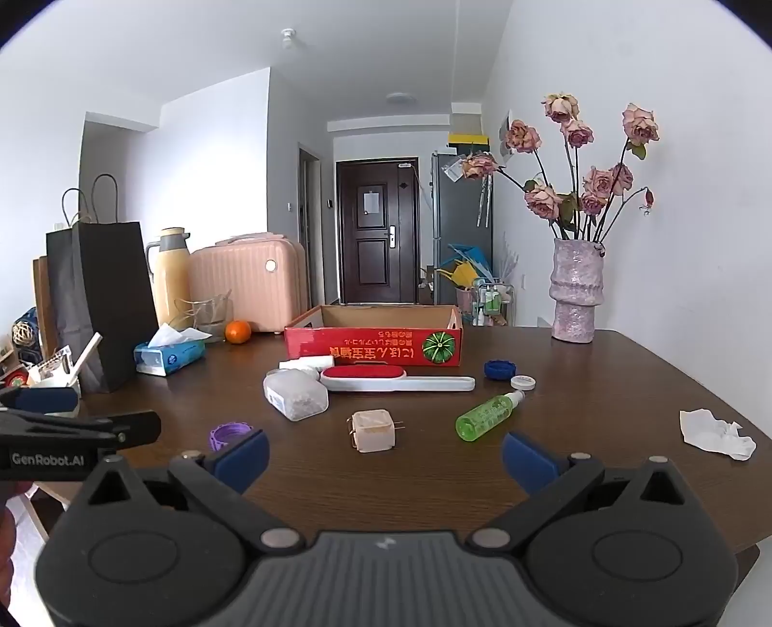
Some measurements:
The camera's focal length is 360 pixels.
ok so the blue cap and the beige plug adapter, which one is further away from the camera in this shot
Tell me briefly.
The blue cap is farther.
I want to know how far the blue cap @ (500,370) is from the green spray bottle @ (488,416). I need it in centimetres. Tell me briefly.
About 17.3 cm apart.
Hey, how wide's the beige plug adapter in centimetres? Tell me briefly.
It's about 4.6 cm across.
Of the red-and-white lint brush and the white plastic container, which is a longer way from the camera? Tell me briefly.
The red-and-white lint brush is further.
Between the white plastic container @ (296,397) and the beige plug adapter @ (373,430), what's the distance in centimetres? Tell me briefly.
About 12.8 cm.
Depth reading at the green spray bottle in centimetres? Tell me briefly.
Depth: 40.7 cm.
